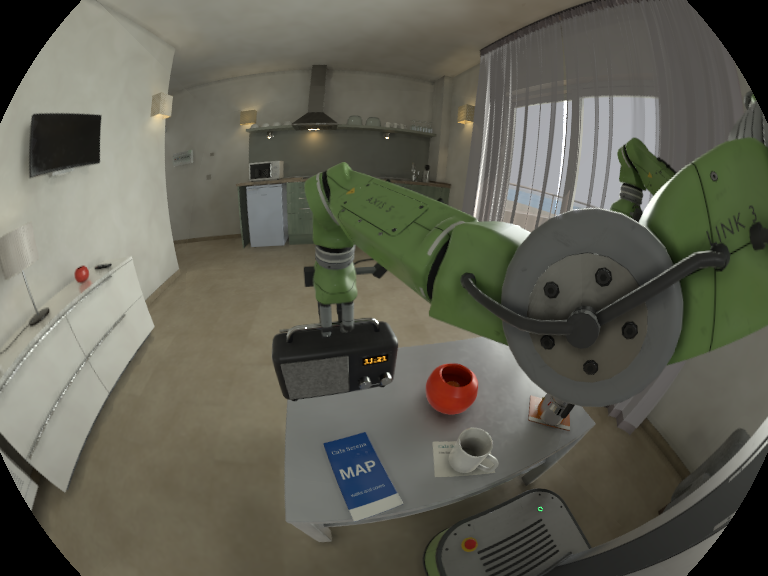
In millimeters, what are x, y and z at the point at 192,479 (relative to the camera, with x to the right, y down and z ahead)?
(-787, 787, 601)

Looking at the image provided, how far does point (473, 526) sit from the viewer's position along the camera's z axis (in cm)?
44.2

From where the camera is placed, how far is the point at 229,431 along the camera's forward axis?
2.854ft

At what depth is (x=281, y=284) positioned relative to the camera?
2.207 meters

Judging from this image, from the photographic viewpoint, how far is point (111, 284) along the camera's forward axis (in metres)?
0.876

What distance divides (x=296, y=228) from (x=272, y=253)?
48.0cm

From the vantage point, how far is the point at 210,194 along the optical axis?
3.113 meters

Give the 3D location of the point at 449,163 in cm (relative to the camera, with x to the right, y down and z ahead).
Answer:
(95.1, -180.8, 326.7)

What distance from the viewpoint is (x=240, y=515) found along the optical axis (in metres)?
0.542

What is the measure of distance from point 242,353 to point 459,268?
61.68 inches

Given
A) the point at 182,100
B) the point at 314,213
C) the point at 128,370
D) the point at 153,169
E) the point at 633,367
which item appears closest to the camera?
the point at 633,367

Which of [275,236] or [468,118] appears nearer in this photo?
[468,118]

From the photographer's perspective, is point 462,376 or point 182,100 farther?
point 182,100

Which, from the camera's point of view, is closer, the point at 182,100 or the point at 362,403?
the point at 362,403

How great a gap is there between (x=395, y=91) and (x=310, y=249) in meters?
2.744

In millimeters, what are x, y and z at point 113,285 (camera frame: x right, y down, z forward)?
(-1653, -15, 895)

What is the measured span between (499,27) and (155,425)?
3.777 meters

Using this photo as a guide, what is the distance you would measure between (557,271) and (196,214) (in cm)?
454.8

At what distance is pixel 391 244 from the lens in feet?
0.626

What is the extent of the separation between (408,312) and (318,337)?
148.6 cm

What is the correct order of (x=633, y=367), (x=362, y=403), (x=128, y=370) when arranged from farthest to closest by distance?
(x=128, y=370) > (x=362, y=403) > (x=633, y=367)

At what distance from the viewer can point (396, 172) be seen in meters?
3.643

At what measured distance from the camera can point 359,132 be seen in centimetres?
324.1
